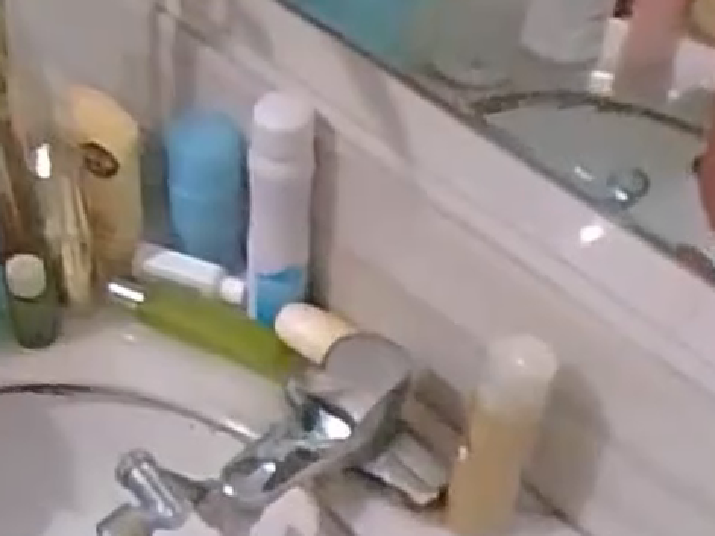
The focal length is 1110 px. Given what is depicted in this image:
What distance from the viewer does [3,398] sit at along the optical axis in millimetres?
712

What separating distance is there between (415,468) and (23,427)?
0.261 meters

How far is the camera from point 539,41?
1.015 meters

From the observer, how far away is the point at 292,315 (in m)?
0.695

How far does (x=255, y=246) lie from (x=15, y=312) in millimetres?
160

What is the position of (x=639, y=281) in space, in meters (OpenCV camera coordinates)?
(0.131, 0.007, 0.522)

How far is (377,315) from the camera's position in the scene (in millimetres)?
670

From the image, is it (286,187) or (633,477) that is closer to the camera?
(633,477)

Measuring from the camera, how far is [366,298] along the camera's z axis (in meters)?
0.671

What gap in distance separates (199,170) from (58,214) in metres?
0.093

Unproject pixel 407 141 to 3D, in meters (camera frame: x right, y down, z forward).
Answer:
(0.026, -0.065, 0.585)

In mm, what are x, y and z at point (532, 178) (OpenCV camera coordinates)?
(84, -43, 542)

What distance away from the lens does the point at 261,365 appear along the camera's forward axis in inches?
27.24

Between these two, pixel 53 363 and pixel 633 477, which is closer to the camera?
pixel 633 477

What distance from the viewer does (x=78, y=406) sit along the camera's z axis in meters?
0.719

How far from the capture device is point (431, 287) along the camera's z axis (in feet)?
2.053

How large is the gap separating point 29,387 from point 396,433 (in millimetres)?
240

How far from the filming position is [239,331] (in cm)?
69.8

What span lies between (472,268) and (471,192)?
47 millimetres

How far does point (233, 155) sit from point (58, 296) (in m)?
0.142
